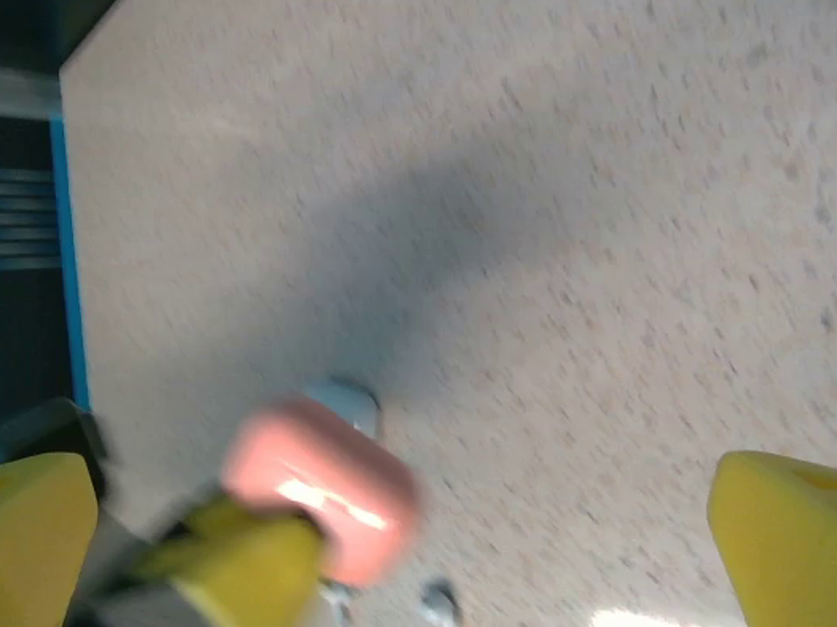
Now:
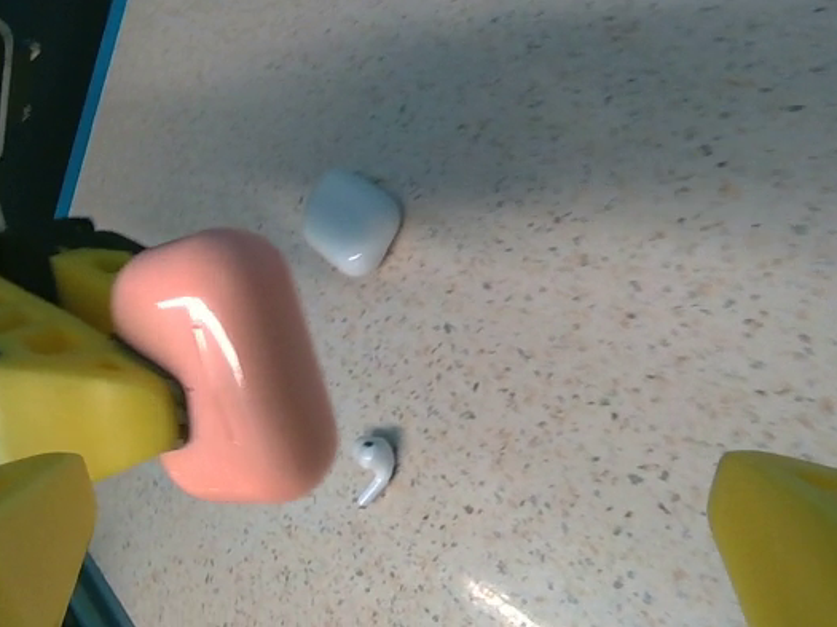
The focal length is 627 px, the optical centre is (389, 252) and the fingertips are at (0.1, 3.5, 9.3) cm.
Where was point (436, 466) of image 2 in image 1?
[484, 597]
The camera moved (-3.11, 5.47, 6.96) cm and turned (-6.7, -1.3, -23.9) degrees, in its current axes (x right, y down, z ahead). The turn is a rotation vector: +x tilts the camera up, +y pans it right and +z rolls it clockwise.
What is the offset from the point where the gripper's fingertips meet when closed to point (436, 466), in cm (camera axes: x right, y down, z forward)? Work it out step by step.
In image 1: (484, 597)
Lens distortion: small
Corrected for the turn = (484, 597) rotated by (6.7, 1.3, 23.9) degrees = (367, 520)
Shift in x = 367 - 436 = -69 px
Pixels from centre = 367 - 389 = -22 px
Depth = (focal length * move right - pixels from centre * move ahead) / shift = (627 * (-3.11) - (-22) * 6.96) / (-69) = (-1949.97 - (-153.12)) / (-69) = -1796.85 / (-69) = 26.0 cm
Right of the camera = (x - centre x) * depth / focal length = (436 - 389) * 26.0 / 627 = 1.9 cm
Down from the camera = (y - centre y) * depth / focal length = (466 - 252) * 26.0 / 627 = 8.9 cm
From the fingertips = (right, down, depth) - fingertips = (1.9, 8.9, 26.0) - (0.1, 3.5, 9.3) = (1.8, 5.4, 16.7) cm
Between the fingers? no
